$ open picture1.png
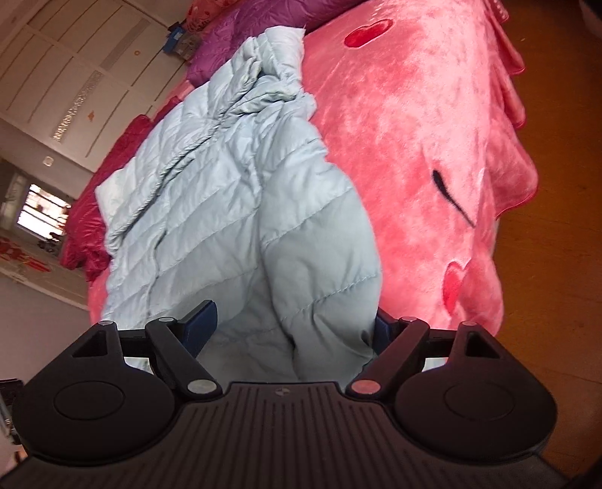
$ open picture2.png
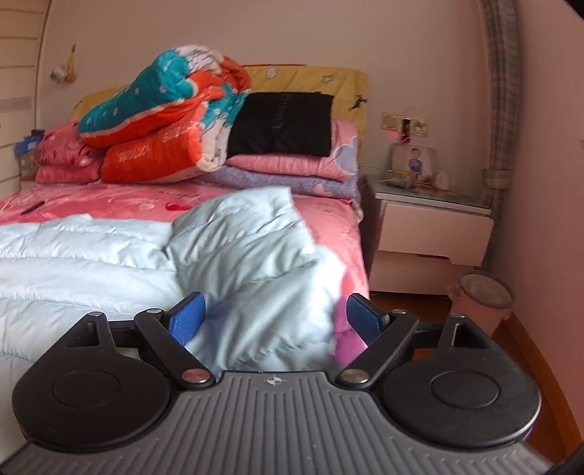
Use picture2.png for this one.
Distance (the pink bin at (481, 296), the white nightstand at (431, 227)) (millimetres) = 322
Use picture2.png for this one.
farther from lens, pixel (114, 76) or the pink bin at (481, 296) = pixel (114, 76)
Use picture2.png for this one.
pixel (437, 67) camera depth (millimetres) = 1004
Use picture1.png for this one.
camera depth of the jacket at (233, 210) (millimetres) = 223
